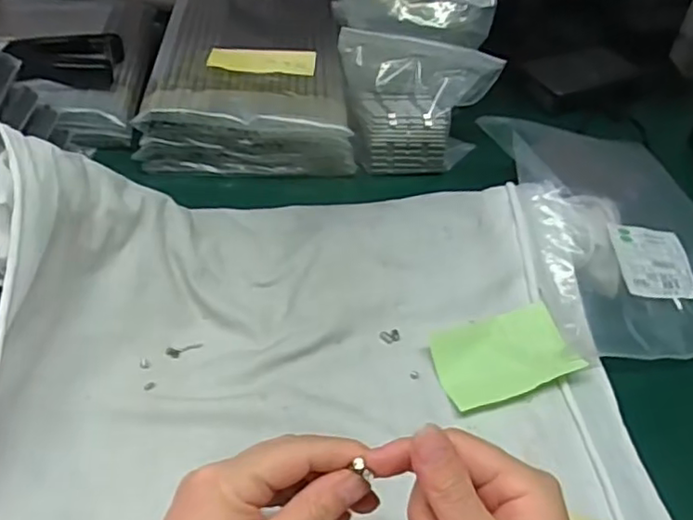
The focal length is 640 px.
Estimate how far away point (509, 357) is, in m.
0.435
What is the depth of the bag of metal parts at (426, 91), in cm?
58.6
